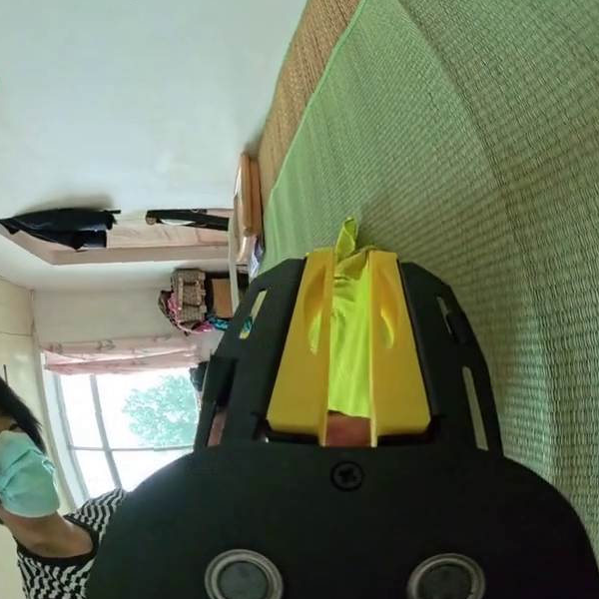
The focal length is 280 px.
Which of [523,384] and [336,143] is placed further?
[336,143]

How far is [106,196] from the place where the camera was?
1.552 metres

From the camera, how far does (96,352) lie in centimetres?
388.6

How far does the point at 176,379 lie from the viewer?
4.428 m

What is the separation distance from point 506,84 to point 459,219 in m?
0.139

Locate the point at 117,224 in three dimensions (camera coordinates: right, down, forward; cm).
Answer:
(-163.0, -60.2, 216.0)

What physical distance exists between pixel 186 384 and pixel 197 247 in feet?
8.111

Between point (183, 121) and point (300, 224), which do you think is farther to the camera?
point (183, 121)

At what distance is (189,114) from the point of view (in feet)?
3.287

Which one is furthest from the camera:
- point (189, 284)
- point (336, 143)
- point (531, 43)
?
point (189, 284)

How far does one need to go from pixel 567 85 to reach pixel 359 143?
1.116ft

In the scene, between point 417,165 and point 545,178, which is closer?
point 545,178

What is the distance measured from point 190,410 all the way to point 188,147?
14.298ft

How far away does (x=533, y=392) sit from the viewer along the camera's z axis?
0.175 meters

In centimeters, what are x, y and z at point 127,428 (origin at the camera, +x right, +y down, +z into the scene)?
(-308.2, 232.2, 427.6)

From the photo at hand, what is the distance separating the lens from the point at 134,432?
14.124 feet

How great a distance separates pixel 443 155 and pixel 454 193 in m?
0.046

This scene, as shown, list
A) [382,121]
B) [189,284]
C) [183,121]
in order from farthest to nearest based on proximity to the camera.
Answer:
1. [189,284]
2. [183,121]
3. [382,121]

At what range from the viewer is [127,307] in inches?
160.17

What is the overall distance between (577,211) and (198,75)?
3.833ft

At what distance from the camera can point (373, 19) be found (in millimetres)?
296

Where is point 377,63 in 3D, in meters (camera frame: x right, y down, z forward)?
(0.108, -0.355, 0.316)

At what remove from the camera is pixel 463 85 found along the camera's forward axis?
19.0 centimetres
